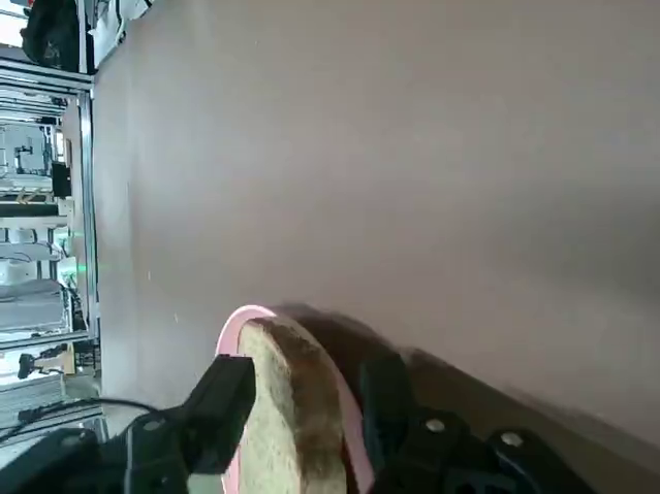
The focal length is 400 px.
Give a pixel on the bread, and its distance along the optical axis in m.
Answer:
[294,413], 0.151 m

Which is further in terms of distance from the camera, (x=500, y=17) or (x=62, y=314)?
(x=62, y=314)

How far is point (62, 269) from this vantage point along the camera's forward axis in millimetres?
2588

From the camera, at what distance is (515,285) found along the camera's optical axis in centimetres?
13.4

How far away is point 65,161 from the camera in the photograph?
3.013m

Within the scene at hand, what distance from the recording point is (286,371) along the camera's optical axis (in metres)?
0.158

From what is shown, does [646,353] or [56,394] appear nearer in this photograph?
[646,353]

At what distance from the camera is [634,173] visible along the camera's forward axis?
0.105 meters

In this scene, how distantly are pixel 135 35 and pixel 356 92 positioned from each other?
0.642m

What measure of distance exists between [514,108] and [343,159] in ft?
0.313

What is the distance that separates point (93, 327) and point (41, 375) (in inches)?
149.93

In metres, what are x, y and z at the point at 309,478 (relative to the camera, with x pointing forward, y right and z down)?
(0.147, -0.008, 0.086)

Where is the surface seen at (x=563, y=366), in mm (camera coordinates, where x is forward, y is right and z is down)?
(122, 73, 37)

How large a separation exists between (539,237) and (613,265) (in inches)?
0.87

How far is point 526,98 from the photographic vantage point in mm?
128

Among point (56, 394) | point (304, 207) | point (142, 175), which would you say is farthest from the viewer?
point (56, 394)

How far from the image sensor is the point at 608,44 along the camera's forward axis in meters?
0.108

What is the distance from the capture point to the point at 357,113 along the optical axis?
0.199 m
